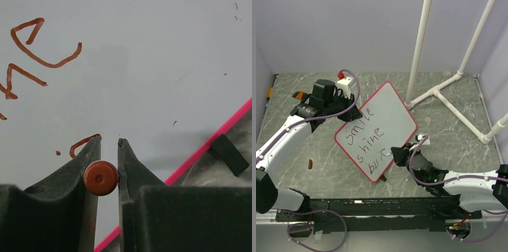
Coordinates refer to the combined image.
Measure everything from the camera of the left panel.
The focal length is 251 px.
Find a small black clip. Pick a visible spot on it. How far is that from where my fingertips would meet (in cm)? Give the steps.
Where the fingertips would meet: pixel (109, 143), depth ≈ 14.9 cm
Small black clip: pixel (229, 154), depth ≈ 19.1 cm
Forward = object depth - fingertip depth = 19.1 - 14.9 = 4.2 cm
Right of the fingertips ≈ 9.0 cm
Down from the fingertips ≈ 1.3 cm
Distance = sqrt(forward^2 + right^2 + down^2) = sqrt(4.2^2 + 9.0^2 + 1.3^2) = 10.0 cm
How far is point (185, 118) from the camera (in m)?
0.198
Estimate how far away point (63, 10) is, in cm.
17.8
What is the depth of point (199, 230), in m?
0.031
